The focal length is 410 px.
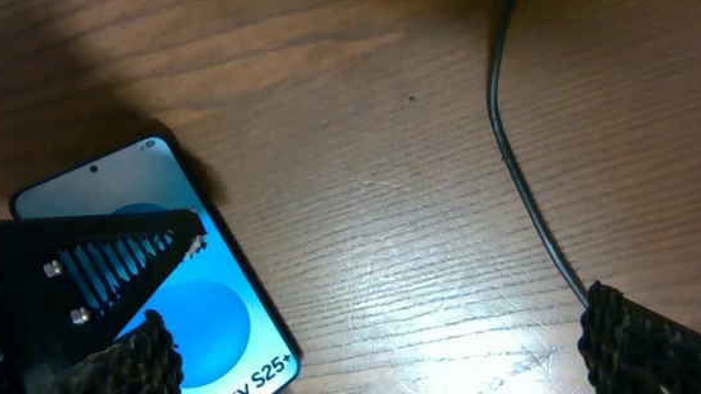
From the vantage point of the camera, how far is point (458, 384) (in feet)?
0.756

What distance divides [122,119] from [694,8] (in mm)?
280

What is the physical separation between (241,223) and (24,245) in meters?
0.096

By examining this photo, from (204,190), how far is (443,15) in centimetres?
15.2

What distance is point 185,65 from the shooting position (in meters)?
0.213

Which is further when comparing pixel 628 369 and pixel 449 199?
pixel 449 199

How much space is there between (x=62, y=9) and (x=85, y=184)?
9.2 centimetres

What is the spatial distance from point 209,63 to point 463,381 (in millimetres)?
220

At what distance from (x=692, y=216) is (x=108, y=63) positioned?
0.303 metres

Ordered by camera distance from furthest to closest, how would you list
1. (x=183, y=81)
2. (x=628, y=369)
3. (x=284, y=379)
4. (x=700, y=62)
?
(x=284, y=379) → (x=183, y=81) → (x=700, y=62) → (x=628, y=369)

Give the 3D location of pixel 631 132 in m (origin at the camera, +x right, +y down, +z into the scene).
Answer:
(0.131, -0.030, 0.185)

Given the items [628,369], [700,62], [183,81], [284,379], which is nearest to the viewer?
[628,369]

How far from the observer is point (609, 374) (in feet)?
0.250

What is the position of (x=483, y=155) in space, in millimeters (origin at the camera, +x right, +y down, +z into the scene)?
(65, -20, 199)

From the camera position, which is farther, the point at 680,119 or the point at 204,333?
the point at 204,333

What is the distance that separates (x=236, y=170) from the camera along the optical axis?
222 mm

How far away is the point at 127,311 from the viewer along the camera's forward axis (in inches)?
6.73

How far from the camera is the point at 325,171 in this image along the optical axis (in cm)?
21.4

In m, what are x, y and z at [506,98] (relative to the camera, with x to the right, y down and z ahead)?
(0.074, -0.047, 0.191)

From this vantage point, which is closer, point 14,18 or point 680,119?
point 680,119

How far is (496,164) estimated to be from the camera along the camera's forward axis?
0.652 ft

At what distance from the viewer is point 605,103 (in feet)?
0.603

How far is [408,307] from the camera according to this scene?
224 mm
